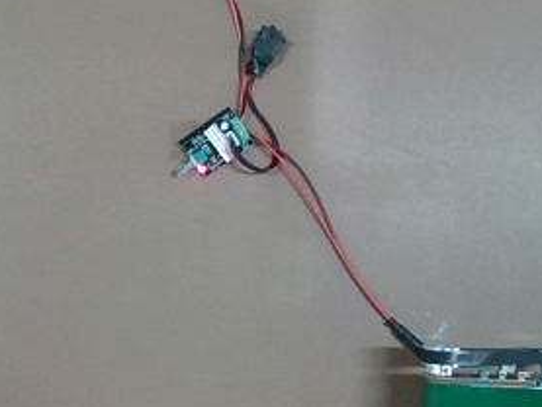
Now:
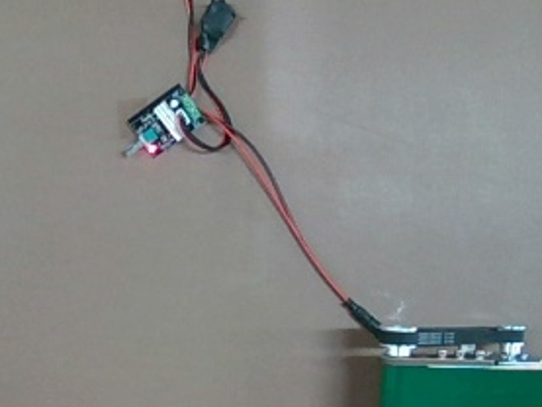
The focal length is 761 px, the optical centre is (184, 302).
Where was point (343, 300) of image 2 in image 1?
[385, 319]
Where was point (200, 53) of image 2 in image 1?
[250, 78]
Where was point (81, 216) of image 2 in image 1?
[132, 233]
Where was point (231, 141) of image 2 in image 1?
[279, 163]
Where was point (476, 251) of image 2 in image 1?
[518, 273]
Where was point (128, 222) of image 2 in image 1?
[177, 239]
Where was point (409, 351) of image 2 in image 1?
[452, 370]
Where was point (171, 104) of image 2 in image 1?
[221, 127]
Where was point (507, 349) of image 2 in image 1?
out of view
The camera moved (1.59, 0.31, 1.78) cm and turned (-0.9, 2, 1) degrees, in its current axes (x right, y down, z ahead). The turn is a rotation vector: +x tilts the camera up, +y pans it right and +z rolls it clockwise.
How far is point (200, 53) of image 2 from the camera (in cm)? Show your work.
Match in image 1: (250, 78)
Lens distortion: small
Corrected for the turn = (250, 78) rotated by (0.9, -2, -1) degrees = (220, 65)
Shift in x = 220 - 200 = 20 px
Pixels from centre = 220 - 184 = 36 px
Depth = (focal length * move right - pixels from centre * move ahead) / shift = (761 * 1.59 - 36 * 1.78) / 20 = (1209.99 - 64.08) / 20 = 1145.91 / 20 = 57.3 cm
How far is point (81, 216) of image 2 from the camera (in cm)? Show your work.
Match in image 1: (132, 233)
Lens distortion: small
Corrected for the turn = (132, 233) rotated by (0.9, -2, -1) degrees = (104, 222)
Shift in x = 104 - 81 = 23 px
Pixels from centre = 104 - 184 = -80 px
Depth = (focal length * move right - pixels from centre * move ahead) / shift = (761 * 1.59 - (-80) * 1.78) / 23 = (1209.99 - (-142.4)) / 23 = 1352.39 / 23 = 58.8 cm
